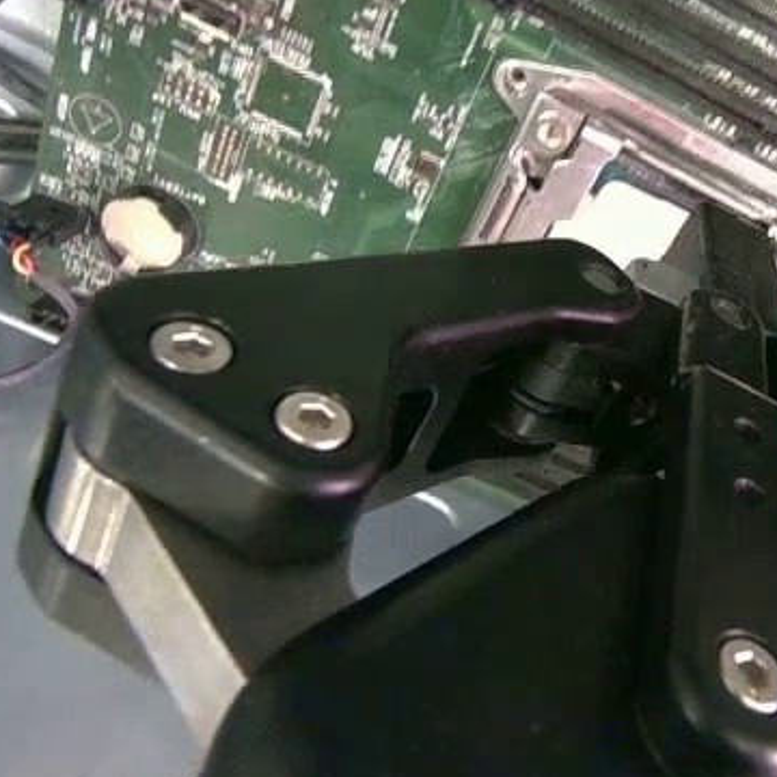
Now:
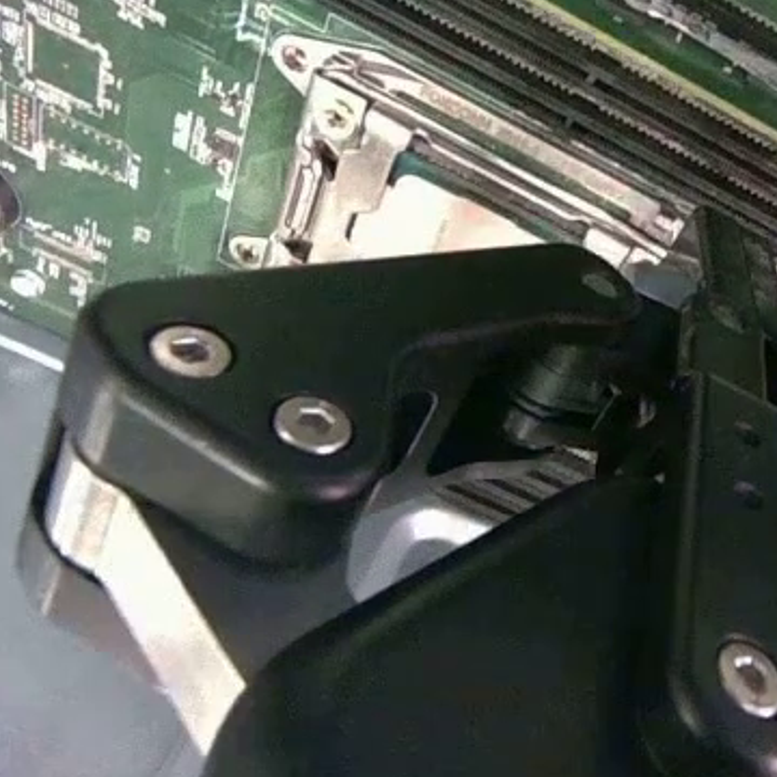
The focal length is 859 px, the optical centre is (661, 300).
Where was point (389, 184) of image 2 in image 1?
[592, 193]
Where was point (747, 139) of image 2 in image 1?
out of view
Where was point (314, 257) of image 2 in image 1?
hidden
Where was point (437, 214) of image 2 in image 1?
[633, 218]
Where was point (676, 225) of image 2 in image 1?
out of view
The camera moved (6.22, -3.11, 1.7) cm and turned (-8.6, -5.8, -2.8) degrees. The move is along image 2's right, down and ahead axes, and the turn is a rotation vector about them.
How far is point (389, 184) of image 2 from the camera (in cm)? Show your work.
Match in image 1: (592, 193)
Lens distortion: small
With the camera's turn undone = (592, 193) rotated by (8.6, 5.8, 2.8) degrees = (687, 58)
Parallax in x = 687 - 389 = 298 px
Pixels from centre = 687 - 661 = 26 px
Depth = (focal length * move right - pixels from centre * move ahead) / parallax = (859 * 6.22 - 26 * 1.7) / 298 = (5342.98 - 44.2) / 298 = 5298.78 / 298 = 17.8 cm
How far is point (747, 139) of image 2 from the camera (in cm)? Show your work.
Match in image 1: out of view, so can't triangulate
Estimated depth: about 16.6 cm
